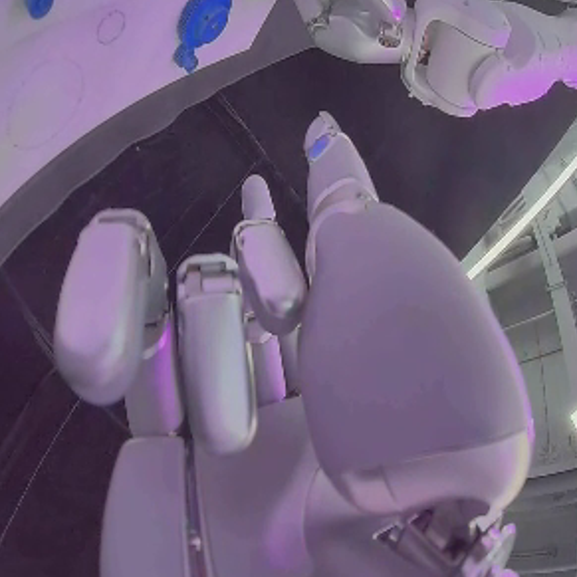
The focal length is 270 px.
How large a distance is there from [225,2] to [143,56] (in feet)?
0.280

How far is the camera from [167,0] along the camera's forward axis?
0.495 feet

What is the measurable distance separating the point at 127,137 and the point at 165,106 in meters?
0.058

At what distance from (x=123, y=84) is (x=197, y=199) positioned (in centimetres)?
63.1

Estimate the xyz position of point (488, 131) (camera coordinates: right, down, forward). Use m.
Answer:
(0.856, -0.523, 0.846)

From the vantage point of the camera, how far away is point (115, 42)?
143 mm

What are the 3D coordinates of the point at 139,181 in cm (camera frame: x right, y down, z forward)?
(-43.3, -22.6, 68.3)

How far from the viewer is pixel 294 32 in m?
0.438

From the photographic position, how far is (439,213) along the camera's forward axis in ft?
3.422

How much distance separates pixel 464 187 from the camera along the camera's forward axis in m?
0.977

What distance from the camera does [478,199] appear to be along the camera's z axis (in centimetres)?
99.7

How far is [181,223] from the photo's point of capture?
0.767 metres

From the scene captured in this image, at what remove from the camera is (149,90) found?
0.230 meters

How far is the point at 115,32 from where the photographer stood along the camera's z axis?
0.135 metres

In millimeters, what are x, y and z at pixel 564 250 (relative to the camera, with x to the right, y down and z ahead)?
(2810, -188, 1788)
